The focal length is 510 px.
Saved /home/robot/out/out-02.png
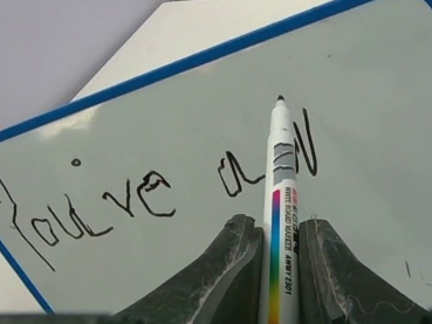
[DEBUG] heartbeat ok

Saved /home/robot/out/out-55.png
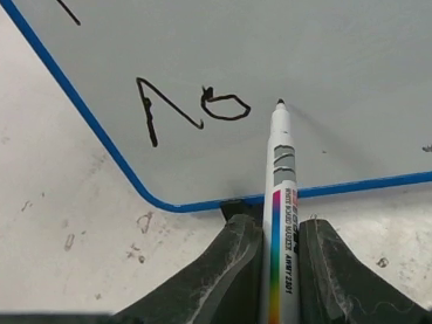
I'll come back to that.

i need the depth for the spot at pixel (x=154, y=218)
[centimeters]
around 32.6 centimetres
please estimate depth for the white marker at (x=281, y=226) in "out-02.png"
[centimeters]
around 13.6 centimetres
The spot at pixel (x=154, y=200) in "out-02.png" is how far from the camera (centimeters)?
around 29.3 centimetres
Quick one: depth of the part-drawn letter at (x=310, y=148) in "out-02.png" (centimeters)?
around 24.7 centimetres
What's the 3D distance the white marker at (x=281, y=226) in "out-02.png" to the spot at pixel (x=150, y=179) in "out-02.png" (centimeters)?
around 16.1 centimetres
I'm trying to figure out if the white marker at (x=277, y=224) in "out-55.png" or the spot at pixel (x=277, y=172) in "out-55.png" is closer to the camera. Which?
the white marker at (x=277, y=224) in "out-55.png"
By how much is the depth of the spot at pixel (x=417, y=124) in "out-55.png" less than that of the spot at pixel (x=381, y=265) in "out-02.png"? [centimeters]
4.9 centimetres
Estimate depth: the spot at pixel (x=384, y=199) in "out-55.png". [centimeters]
around 25.6 centimetres
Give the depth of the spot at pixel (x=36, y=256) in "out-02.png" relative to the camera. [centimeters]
around 34.4 centimetres
